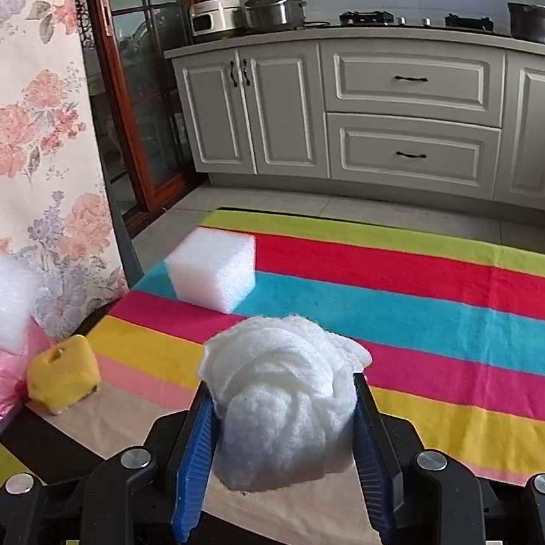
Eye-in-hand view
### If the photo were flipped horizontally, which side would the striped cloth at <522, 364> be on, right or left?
left

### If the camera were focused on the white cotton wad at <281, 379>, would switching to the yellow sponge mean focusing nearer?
no

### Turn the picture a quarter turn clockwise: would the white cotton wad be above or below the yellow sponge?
below

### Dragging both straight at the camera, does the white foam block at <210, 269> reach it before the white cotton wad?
no

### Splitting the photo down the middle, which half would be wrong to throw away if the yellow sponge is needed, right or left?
left

